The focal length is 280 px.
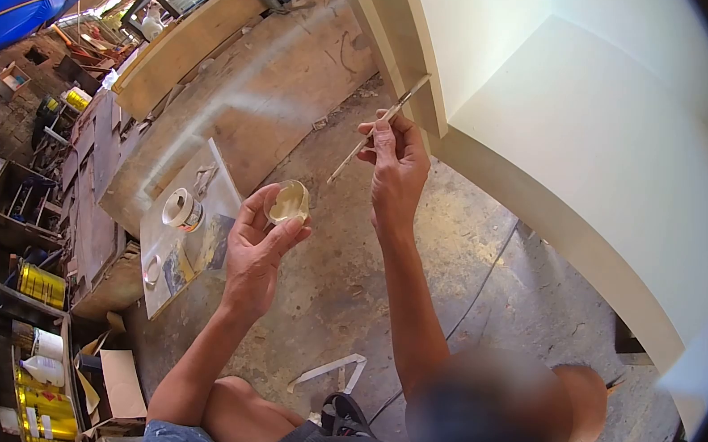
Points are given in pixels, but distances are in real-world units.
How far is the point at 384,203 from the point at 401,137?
3.48 inches

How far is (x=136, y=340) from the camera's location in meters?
0.979

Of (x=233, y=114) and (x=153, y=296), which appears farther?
(x=233, y=114)

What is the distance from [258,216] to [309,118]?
845 mm

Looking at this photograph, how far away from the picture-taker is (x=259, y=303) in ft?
0.938

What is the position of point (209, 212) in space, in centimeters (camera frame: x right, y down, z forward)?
(-34.3, -2.1, 59.1)

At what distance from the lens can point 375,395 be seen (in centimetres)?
58.9

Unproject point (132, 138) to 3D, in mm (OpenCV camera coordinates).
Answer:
(-1202, -464, 1084)

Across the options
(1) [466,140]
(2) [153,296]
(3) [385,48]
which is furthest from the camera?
(2) [153,296]

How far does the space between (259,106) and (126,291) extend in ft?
3.605

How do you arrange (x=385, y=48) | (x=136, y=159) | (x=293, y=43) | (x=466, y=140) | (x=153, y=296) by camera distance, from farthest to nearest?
1. (x=293, y=43)
2. (x=136, y=159)
3. (x=153, y=296)
4. (x=466, y=140)
5. (x=385, y=48)

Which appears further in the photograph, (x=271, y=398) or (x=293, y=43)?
(x=293, y=43)

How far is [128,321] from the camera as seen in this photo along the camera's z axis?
106.3 centimetres

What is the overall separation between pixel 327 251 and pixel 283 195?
1.618 ft

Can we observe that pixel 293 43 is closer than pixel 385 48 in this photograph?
No

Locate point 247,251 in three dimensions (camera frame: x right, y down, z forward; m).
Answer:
(-0.113, 0.033, 0.276)

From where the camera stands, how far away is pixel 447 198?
74.4 cm

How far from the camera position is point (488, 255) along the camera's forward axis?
25.02 inches

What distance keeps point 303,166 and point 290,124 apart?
19.0 cm

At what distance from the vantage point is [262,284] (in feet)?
0.924

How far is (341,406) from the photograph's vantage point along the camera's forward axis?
1.844ft

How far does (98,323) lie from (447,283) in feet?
6.409

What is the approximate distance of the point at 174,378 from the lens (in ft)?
0.789
